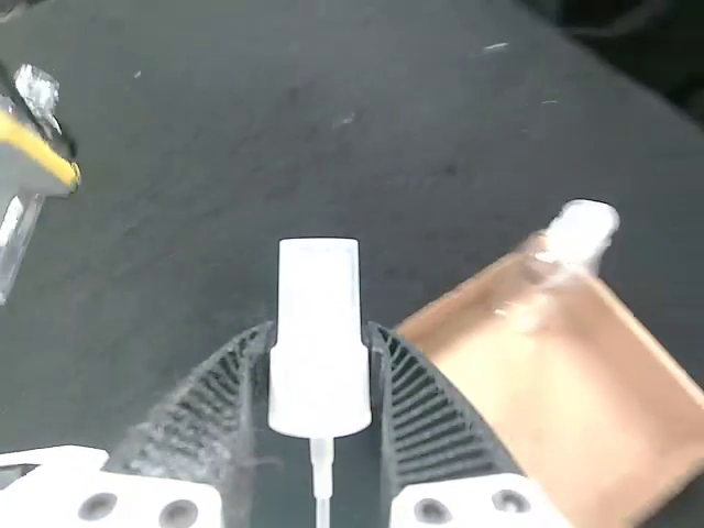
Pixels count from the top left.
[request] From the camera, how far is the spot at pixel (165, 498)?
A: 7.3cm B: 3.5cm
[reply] A
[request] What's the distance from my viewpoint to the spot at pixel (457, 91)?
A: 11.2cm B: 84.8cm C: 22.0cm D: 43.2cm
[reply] D
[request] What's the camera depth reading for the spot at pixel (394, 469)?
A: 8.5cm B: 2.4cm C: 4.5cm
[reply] A
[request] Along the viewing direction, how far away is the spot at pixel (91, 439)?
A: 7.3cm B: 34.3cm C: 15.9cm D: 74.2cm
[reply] B
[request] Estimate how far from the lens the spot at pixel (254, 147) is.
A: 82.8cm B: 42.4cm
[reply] B
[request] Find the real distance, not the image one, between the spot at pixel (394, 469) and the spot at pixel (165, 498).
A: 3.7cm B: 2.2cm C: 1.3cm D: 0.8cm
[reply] A
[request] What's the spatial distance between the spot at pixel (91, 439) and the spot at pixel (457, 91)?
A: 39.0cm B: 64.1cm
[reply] A
